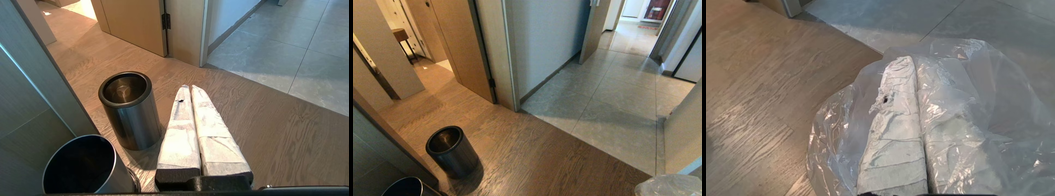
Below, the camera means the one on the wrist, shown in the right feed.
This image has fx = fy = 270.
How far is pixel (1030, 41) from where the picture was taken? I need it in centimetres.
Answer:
roughly 109.8 cm
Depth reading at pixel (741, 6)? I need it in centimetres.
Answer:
roughly 133.9 cm
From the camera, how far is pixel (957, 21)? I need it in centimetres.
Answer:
roughly 119.3 cm
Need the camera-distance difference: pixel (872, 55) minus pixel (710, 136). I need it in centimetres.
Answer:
roughly 17.4 cm
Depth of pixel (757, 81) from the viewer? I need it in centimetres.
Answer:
roughly 103.6 cm
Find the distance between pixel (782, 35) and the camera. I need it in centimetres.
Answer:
roughly 119.1 cm
